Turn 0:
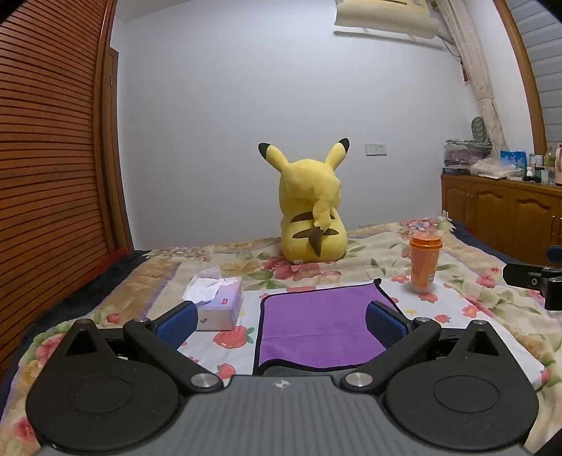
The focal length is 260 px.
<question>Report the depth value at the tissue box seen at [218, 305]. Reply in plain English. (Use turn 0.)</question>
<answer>The camera sees the tissue box seen at [218, 305] at a depth of 49.0 cm.</answer>
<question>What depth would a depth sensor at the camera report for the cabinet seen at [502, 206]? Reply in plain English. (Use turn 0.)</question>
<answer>The range from the camera to the cabinet seen at [502, 206] is 117.0 cm.</answer>
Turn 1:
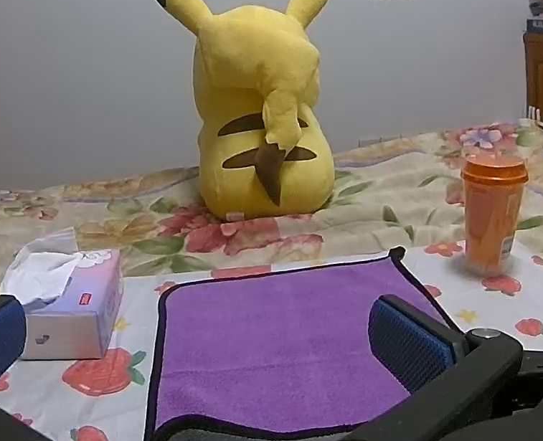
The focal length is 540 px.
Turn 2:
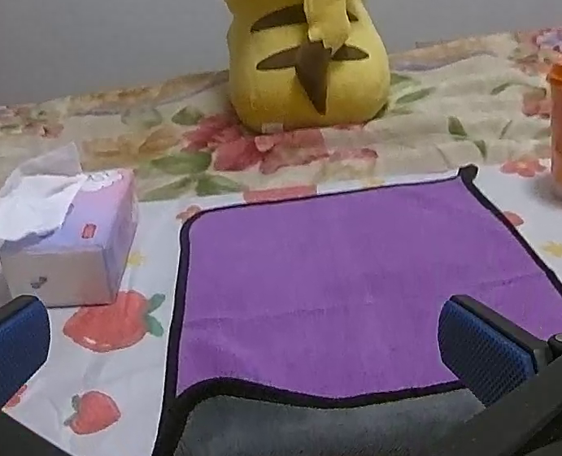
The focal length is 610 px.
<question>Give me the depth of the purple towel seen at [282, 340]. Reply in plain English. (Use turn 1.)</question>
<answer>Measured from the camera, the purple towel seen at [282, 340] is 51.3 cm away.</answer>
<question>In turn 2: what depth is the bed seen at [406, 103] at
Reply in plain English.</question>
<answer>Along the camera's viewing axis, the bed seen at [406, 103] is 90.8 cm out.</answer>
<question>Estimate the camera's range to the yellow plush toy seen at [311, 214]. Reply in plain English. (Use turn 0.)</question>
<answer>The distance from the camera to the yellow plush toy seen at [311, 214] is 87.2 cm.</answer>
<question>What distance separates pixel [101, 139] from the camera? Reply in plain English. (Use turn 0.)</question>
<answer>The camera's distance to pixel [101, 139] comes out to 78.1 cm.</answer>
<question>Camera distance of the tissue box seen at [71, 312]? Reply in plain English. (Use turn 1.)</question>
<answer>Seen from the camera, the tissue box seen at [71, 312] lies at a depth of 47.6 cm.</answer>
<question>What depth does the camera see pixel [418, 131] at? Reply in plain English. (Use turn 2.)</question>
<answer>The range from the camera to pixel [418, 131] is 79.1 cm.</answer>
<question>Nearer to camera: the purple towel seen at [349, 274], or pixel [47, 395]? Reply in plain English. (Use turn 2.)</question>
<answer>The purple towel seen at [349, 274] and pixel [47, 395] differ in depth, and the closer of them is pixel [47, 395].</answer>
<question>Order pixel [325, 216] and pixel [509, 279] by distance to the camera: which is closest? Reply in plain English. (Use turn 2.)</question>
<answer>Of the two, pixel [325, 216] and pixel [509, 279], the one nearest the camera is pixel [509, 279].</answer>
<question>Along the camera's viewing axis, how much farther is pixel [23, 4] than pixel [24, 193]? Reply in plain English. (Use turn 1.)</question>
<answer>The camera's distance to pixel [23, 4] is greater than its distance to pixel [24, 193] by 54.3 cm.</answer>
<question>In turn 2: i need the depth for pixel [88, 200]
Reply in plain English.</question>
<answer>Relative to the camera, pixel [88, 200] sits at a depth of 50.6 cm.</answer>
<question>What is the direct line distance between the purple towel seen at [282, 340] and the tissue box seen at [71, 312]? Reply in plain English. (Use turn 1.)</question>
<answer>A straight line from the purple towel seen at [282, 340] to the tissue box seen at [71, 312] would be 20.5 cm long.</answer>
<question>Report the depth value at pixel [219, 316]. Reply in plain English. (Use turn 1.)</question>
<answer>Pixel [219, 316] is at a depth of 56.3 cm.</answer>
